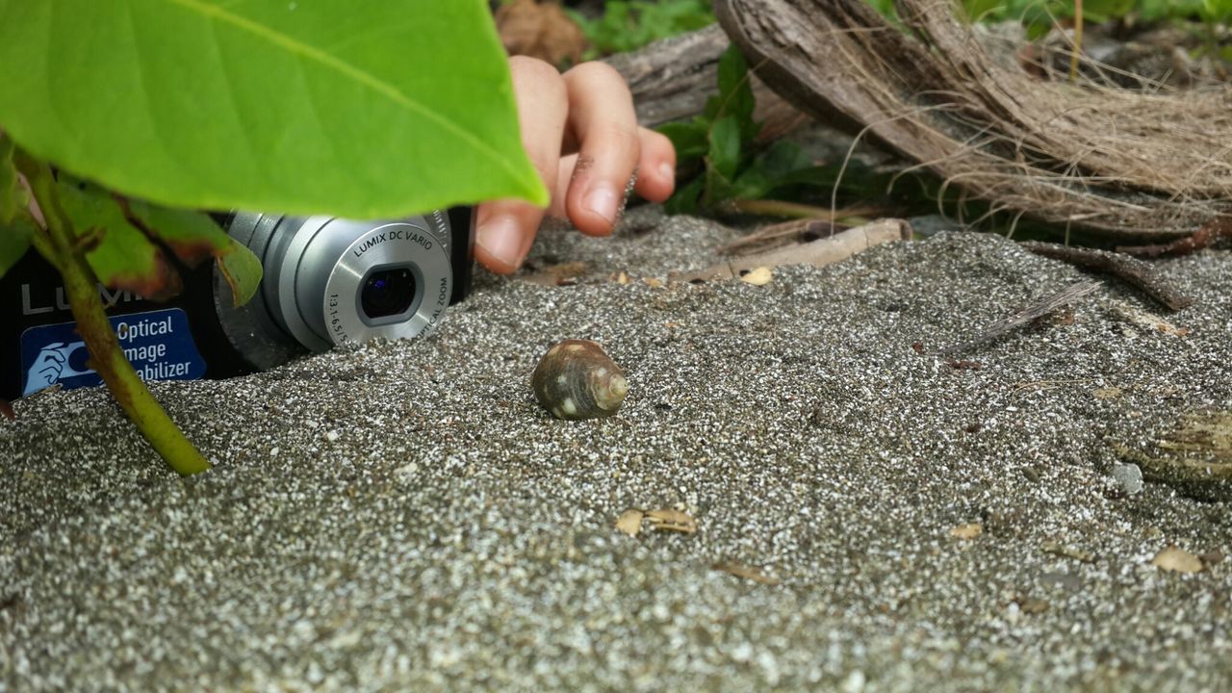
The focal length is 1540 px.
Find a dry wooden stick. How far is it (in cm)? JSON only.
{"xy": [809, 251], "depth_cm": 39.3}
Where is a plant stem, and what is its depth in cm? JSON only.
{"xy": [109, 339], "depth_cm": 25.7}
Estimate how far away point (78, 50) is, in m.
0.217
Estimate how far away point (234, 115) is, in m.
0.209
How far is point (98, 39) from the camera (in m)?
0.217
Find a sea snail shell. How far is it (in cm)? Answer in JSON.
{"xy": [579, 381], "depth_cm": 29.3}
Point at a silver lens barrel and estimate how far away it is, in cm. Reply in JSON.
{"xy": [338, 284], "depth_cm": 31.5}
